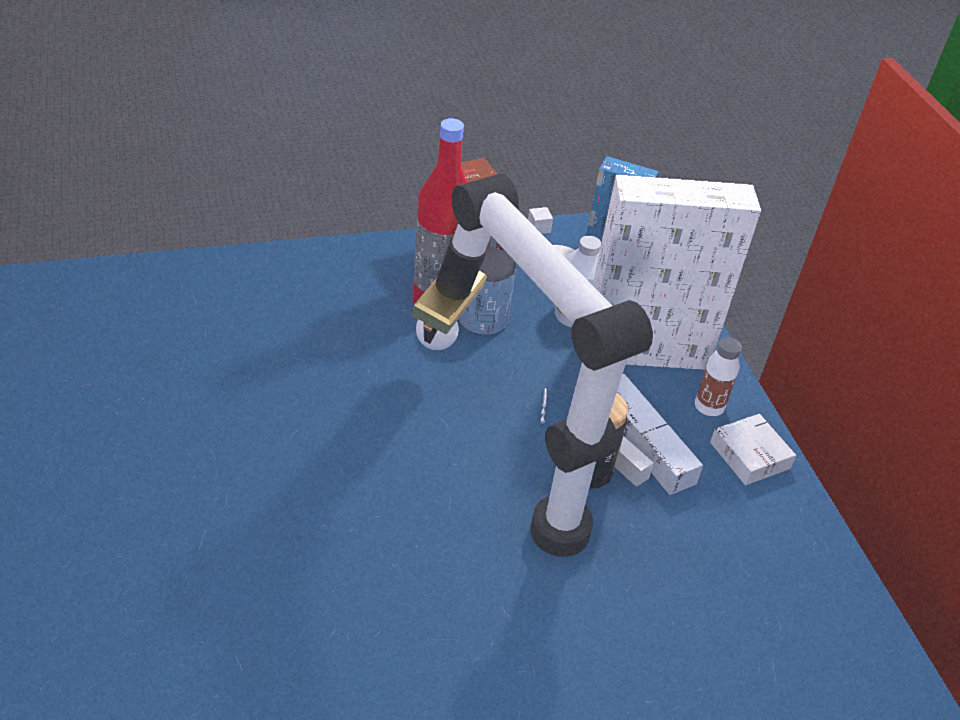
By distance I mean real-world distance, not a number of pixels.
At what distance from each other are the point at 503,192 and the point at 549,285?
181mm

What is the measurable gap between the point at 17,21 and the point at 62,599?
3.237 m

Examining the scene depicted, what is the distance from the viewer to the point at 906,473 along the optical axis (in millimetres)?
1831

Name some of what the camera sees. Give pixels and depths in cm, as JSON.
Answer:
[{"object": "box", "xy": [752, 449], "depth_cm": 141.9}]

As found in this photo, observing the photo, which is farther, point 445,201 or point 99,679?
point 445,201

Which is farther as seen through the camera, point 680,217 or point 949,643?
point 949,643

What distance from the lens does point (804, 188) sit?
352.6 centimetres

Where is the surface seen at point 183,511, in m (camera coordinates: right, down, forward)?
(-0.356, 0.182, 1.300)

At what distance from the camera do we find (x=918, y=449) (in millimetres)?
1793

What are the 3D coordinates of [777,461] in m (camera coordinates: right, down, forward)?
(0.386, 0.132, 1.407)

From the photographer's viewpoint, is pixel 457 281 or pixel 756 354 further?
pixel 756 354

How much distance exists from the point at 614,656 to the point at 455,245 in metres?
0.518

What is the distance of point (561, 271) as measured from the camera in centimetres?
114.0

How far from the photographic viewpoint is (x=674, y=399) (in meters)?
1.513

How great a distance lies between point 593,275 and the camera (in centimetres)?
153.7

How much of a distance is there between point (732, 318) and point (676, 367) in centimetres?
152.9

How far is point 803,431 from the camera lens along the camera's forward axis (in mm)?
2133

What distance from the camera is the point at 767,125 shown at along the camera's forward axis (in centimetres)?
379.1
